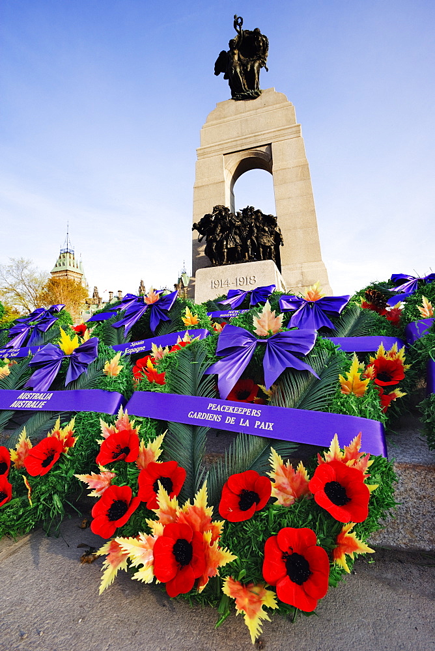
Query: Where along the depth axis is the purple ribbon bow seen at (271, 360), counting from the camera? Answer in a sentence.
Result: The distance from the camera to the purple ribbon bow seen at (271, 360) is 30.6 in.
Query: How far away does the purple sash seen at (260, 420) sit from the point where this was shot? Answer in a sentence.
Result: From the lens, the purple sash seen at (260, 420) is about 28.1 in away.
